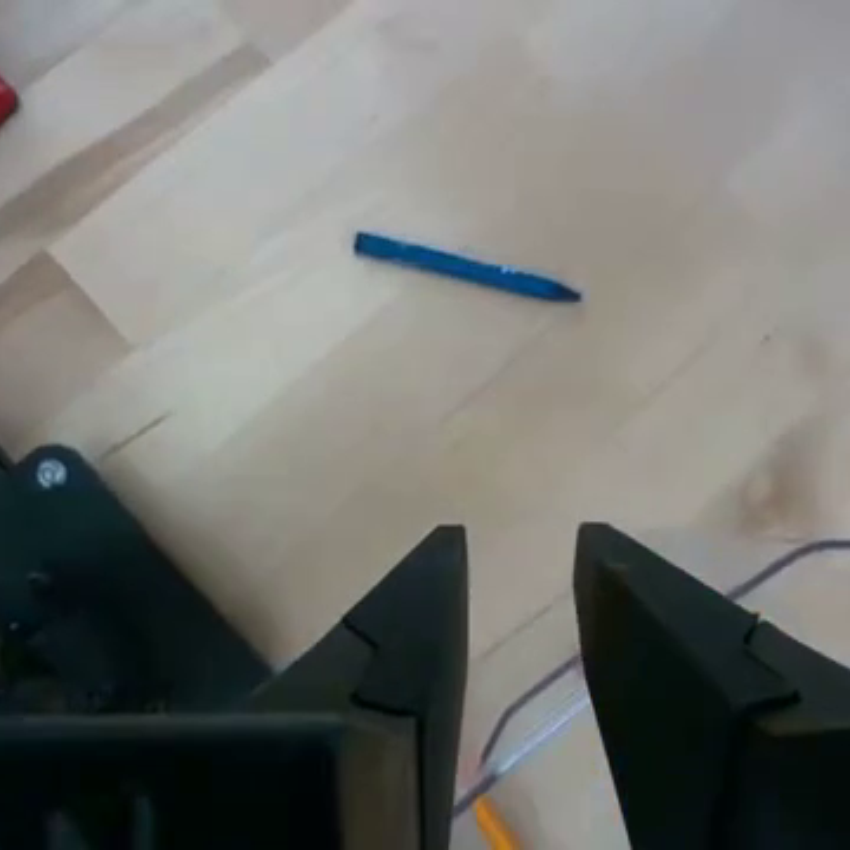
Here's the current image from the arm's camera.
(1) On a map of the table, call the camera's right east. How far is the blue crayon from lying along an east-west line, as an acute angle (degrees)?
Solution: 13
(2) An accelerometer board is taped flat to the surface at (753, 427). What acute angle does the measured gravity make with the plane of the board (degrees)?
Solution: 90
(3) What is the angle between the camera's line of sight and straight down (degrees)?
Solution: 5
